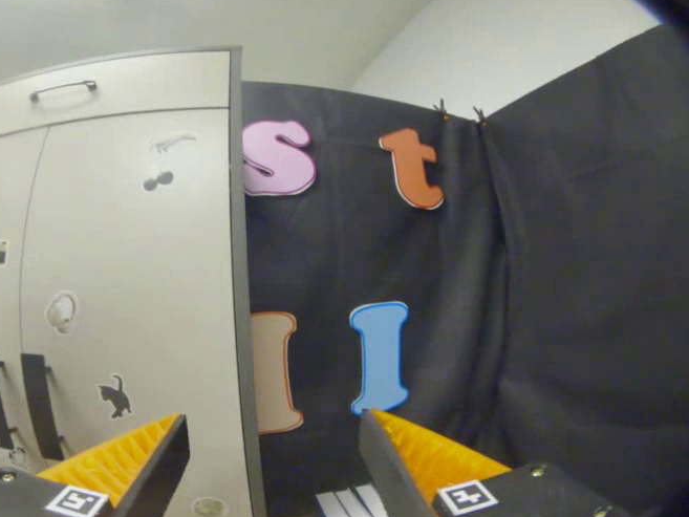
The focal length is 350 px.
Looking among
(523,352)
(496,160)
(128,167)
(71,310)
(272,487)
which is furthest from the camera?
(496,160)

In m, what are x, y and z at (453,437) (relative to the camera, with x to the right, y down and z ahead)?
(0.327, 0.538, 0.767)

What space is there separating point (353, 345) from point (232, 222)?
0.483 meters

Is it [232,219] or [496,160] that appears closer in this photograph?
[232,219]

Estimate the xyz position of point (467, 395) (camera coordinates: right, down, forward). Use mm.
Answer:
(345, 400, 787)

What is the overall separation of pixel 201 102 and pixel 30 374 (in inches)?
16.16

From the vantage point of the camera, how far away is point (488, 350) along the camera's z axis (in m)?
0.819

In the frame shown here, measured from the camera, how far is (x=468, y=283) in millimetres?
827

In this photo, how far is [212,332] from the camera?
0.986 feet

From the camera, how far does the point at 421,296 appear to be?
79.2 centimetres

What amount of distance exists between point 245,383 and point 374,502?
0.358 m

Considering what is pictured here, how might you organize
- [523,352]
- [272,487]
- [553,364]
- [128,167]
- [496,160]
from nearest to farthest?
[128,167]
[272,487]
[553,364]
[523,352]
[496,160]

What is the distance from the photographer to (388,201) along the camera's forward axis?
2.644 feet

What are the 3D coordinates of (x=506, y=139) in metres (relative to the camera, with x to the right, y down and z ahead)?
(0.525, -0.417, 0.914)

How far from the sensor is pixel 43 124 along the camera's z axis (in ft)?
0.925

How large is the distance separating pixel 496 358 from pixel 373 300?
41.6cm

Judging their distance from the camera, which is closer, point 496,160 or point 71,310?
point 71,310

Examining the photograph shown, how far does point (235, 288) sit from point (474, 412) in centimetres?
80.6

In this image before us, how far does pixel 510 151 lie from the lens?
2.956ft

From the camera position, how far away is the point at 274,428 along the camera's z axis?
0.629 meters

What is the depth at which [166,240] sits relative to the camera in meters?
0.302

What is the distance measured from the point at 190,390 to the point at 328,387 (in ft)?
1.505

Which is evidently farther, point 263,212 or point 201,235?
point 263,212
